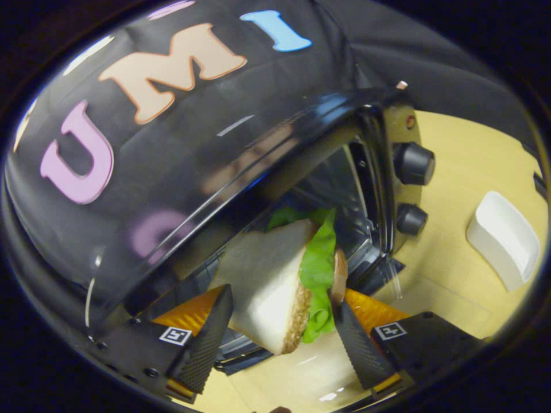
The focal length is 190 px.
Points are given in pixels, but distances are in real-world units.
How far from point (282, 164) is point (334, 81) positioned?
0.73 m

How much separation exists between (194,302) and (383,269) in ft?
0.58

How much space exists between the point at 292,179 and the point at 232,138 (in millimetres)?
486

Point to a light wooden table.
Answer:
(447, 252)

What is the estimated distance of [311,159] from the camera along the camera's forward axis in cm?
7.4

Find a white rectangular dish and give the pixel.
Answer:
[503,238]

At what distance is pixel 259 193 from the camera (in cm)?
6.9

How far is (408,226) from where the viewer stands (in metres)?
0.13

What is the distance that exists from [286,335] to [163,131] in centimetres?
53.7

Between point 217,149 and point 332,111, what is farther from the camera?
point 217,149

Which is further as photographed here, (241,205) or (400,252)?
(400,252)

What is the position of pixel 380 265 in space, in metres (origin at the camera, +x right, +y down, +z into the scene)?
(0.106, 0.067, 0.160)

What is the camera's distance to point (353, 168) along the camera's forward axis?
106 millimetres

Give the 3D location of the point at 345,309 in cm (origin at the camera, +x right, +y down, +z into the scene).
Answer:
(4.3, 7.3, 9.4)

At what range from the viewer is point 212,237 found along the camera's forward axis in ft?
0.22

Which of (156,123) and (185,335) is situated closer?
(185,335)

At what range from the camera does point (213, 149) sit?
0.48 meters

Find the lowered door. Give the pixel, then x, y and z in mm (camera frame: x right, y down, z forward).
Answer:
(248, 353), at (-30, 172, 134)

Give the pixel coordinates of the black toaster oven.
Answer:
(196, 189)

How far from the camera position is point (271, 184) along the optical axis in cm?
7.0

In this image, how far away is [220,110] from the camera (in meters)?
0.44
